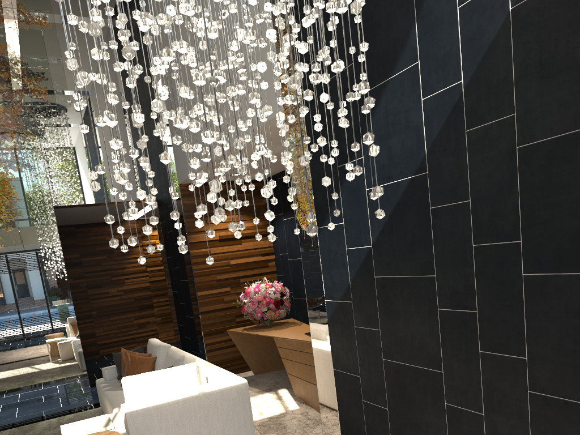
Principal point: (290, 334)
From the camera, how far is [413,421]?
315cm

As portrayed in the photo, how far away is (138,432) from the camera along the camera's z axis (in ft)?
12.5

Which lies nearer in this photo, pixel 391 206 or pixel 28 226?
pixel 391 206

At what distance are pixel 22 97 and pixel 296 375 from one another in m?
4.88

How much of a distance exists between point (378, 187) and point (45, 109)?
685cm

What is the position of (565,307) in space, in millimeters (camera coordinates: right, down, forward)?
(1176, -118, 2084)

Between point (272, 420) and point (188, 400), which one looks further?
point (272, 420)

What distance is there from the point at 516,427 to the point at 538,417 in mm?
156

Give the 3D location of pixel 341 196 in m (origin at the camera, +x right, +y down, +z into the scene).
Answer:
(0.35, -0.95, 3.37)

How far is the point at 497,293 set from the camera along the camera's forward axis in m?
2.38

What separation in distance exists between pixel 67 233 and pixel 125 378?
717 cm

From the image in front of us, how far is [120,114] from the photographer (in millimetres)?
7512

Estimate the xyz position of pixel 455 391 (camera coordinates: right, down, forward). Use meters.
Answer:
(0.93, 0.32, 2.76)

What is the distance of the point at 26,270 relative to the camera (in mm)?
7126

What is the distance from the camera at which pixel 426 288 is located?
281 centimetres

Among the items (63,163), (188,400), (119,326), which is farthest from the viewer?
(119,326)

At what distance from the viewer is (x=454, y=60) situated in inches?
92.2

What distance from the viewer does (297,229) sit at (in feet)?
9.08

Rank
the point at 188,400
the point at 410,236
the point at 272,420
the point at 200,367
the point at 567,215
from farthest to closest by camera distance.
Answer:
the point at 272,420 > the point at 200,367 > the point at 188,400 > the point at 410,236 > the point at 567,215

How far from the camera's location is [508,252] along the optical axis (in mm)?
2279

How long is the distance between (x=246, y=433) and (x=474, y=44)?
319 centimetres

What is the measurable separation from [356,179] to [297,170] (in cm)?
80

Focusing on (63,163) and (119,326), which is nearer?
(63,163)
